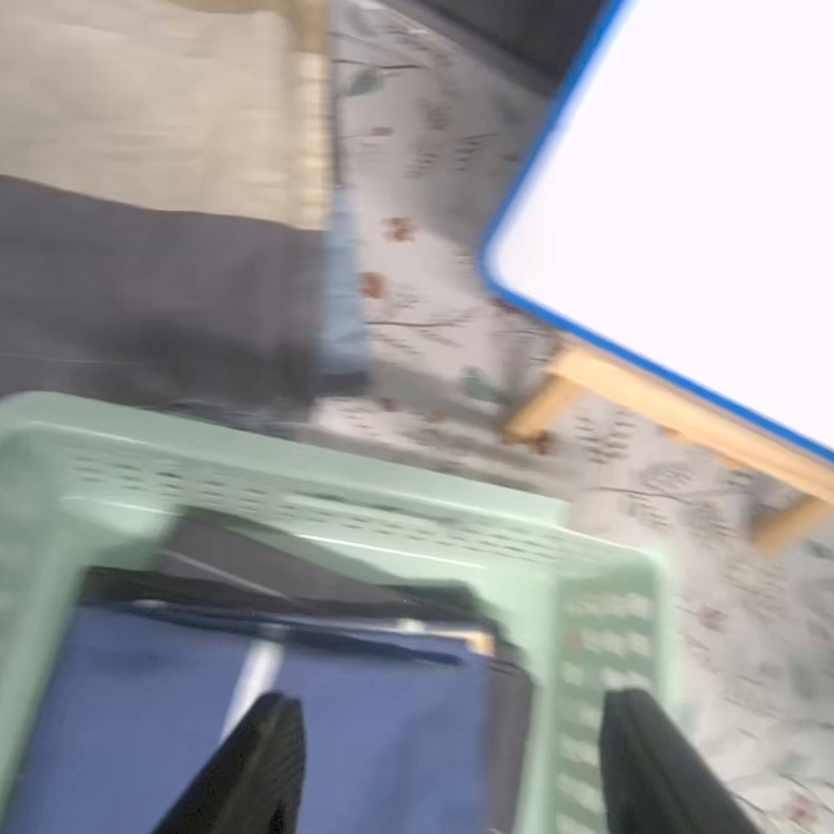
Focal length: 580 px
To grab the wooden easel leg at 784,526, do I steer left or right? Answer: Looks like right.
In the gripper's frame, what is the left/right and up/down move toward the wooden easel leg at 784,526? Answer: It's 20cm right and 14cm down in the gripper's frame.
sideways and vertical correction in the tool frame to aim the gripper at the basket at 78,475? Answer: Aligning the claw with the basket at 78,475 in gripper coordinates takes 14cm left and 4cm down.
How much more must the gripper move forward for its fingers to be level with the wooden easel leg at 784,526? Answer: I'd say 21cm.
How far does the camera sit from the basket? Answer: Estimated at 23cm.
